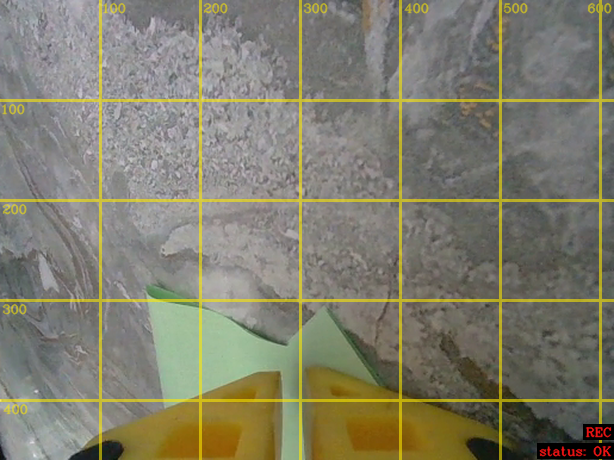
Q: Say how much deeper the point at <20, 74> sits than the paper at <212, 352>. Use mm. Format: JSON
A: {"estimate_mm": 48}
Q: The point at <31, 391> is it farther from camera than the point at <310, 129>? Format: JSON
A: {"estimate": true}
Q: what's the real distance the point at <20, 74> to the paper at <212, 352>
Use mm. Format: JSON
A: {"estimate_mm": 129}
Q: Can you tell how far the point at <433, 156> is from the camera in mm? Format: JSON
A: {"estimate_mm": 65}
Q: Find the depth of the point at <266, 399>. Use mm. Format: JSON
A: {"estimate_mm": 77}
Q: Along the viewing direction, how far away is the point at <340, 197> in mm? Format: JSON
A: {"estimate_mm": 78}
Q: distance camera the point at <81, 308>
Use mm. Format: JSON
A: {"estimate_mm": 181}
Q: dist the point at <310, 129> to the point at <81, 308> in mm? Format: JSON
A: {"estimate_mm": 144}
